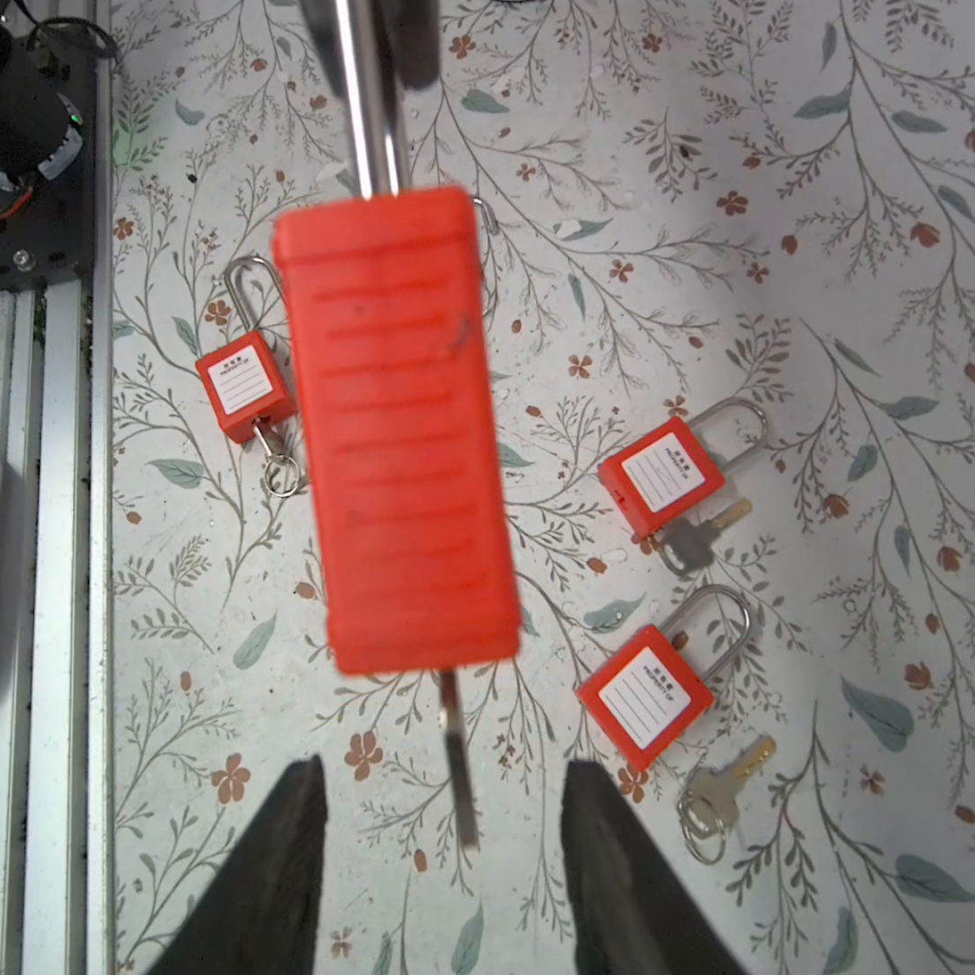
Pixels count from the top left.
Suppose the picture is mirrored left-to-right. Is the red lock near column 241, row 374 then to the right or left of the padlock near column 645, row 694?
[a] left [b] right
b

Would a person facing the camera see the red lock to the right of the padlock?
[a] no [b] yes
b

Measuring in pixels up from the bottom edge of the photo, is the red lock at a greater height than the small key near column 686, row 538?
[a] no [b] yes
b

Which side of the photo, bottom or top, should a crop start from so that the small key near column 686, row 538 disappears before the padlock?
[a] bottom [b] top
b

